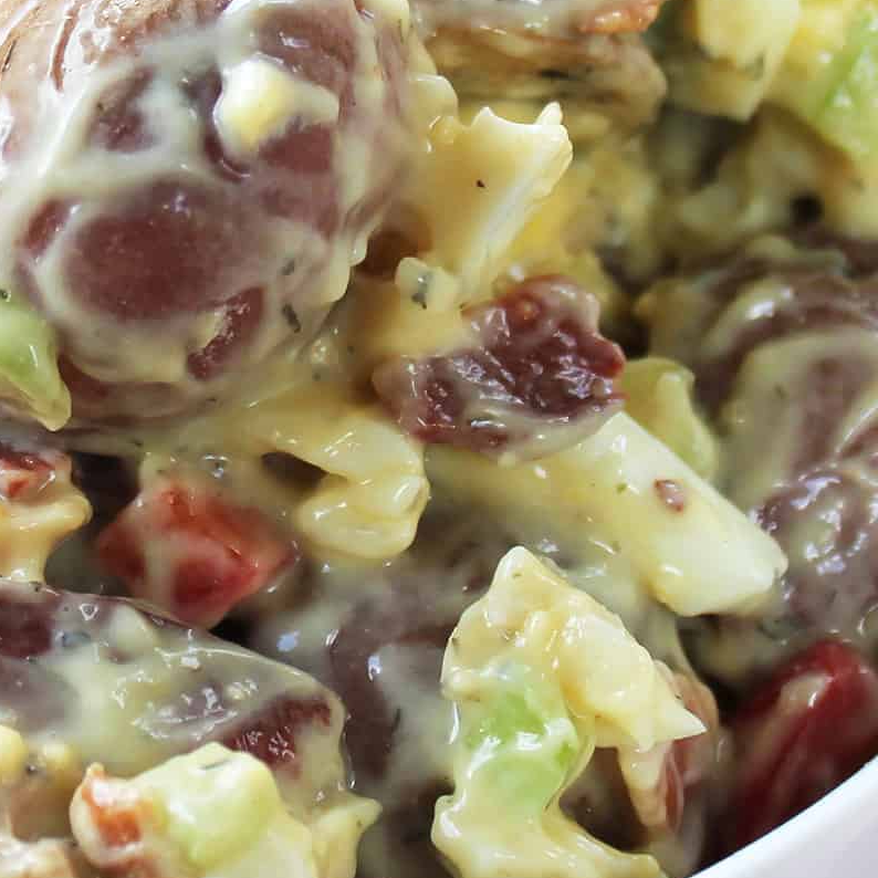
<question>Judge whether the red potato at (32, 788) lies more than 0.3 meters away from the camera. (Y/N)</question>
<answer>N</answer>
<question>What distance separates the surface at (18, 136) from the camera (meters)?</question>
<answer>approx. 0.231 meters</answer>
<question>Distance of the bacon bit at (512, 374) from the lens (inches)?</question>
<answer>approx. 9.7 inches</answer>
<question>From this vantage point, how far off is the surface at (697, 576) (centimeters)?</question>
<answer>approx. 24.7 centimeters</answer>
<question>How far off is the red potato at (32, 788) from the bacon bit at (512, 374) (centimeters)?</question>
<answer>approx. 4.9 centimeters</answer>
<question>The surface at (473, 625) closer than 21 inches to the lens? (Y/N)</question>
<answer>Y</answer>
